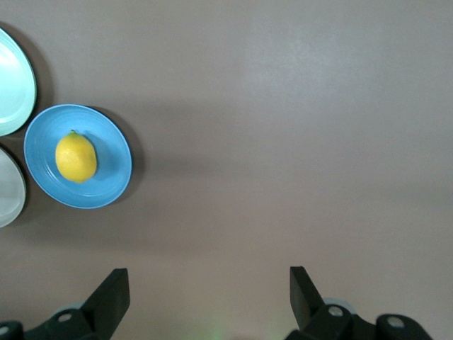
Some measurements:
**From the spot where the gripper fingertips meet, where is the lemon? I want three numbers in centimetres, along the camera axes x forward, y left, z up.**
(29.1, 24.5, 8.1)

